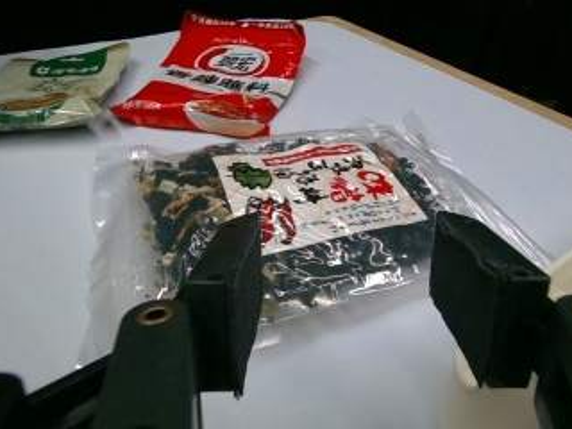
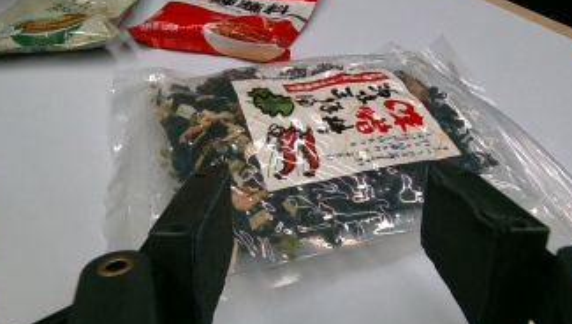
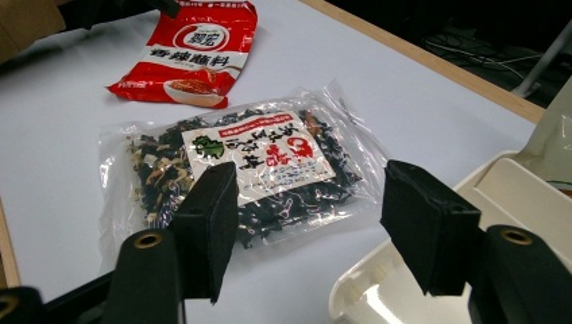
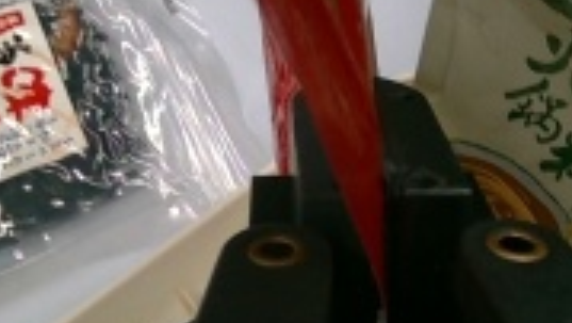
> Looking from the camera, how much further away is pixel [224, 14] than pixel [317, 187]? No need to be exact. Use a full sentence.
Along the depth axis, pixel [224, 14] lies beyond pixel [317, 187] by 29 centimeters.
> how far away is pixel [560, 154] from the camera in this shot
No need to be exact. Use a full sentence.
The z-distance from the camera to pixel [560, 154] is 24 centimeters.
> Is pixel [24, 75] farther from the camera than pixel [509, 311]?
yes
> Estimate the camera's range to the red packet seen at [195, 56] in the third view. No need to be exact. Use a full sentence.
The estimated depth of the red packet seen at [195, 56] in the third view from the camera is 41 centimeters.
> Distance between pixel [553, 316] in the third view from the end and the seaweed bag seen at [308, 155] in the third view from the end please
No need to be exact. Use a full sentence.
The real-world distance between pixel [553, 316] in the third view from the end and the seaweed bag seen at [308, 155] in the third view from the end is approximately 16 centimeters.
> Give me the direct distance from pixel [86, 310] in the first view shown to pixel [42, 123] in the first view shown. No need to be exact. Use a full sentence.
The distance separating pixel [86, 310] in the first view shown and pixel [42, 123] in the first view shown is roughly 20 centimeters.
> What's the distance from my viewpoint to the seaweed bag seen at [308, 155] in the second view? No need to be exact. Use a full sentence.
The estimated depth of the seaweed bag seen at [308, 155] in the second view from the camera is 21 centimeters.
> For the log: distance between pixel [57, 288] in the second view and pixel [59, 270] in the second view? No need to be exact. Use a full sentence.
Going straight from pixel [57, 288] in the second view to pixel [59, 270] in the second view covers 1 centimeter.
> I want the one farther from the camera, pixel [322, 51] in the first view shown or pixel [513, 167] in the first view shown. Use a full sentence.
Checking pixel [322, 51] in the first view shown against pixel [513, 167] in the first view shown, the farther from the camera turns out to be pixel [322, 51] in the first view shown.
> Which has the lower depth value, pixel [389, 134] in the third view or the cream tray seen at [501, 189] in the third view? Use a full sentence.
Between pixel [389, 134] in the third view and the cream tray seen at [501, 189] in the third view, the one that comes first in depth is the cream tray seen at [501, 189] in the third view.
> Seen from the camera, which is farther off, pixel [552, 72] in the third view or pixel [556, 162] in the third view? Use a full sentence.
As for pixel [552, 72] in the third view and pixel [556, 162] in the third view, the farther away is pixel [552, 72] in the third view.
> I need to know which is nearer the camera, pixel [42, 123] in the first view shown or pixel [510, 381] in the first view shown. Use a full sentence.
Between pixel [42, 123] in the first view shown and pixel [510, 381] in the first view shown, the one more in the foreground is pixel [510, 381] in the first view shown.
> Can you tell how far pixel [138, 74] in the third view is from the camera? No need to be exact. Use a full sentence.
From the lens, pixel [138, 74] in the third view is about 36 centimeters away.
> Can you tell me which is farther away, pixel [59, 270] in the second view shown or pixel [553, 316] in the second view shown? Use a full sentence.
As for pixel [59, 270] in the second view shown and pixel [553, 316] in the second view shown, the farther away is pixel [59, 270] in the second view shown.
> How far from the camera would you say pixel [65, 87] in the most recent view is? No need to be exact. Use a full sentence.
Pixel [65, 87] in the most recent view has a depth from the camera of 33 centimeters.
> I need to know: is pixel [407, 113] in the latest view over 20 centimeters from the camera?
no
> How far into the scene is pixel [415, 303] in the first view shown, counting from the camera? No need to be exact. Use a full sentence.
The depth of pixel [415, 303] in the first view shown is 22 centimeters.
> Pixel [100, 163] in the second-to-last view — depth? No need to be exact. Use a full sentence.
Pixel [100, 163] in the second-to-last view lies at roughly 29 centimeters from the camera.
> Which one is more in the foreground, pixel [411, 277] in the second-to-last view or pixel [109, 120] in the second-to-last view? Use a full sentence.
Of pixel [411, 277] in the second-to-last view and pixel [109, 120] in the second-to-last view, the one in front from the camera's view is pixel [411, 277] in the second-to-last view.
